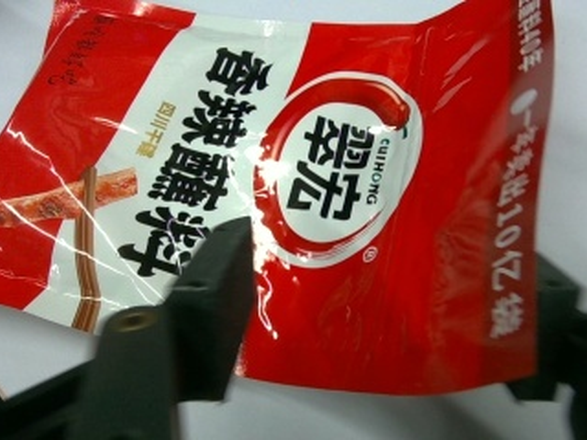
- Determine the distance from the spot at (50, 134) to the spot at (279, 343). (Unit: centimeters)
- My estimate is 11.0 cm.
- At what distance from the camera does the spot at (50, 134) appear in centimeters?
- The camera is 14.8 cm from the spot at (50, 134).
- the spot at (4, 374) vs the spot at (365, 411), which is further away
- The spot at (4, 374) is further.
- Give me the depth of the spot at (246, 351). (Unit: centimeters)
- 12.0 cm or so.
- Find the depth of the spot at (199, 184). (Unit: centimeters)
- Approximately 15.1 cm.
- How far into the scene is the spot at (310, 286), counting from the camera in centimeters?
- About 12.6 cm.
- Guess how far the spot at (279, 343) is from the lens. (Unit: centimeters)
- It's about 11.9 cm away.
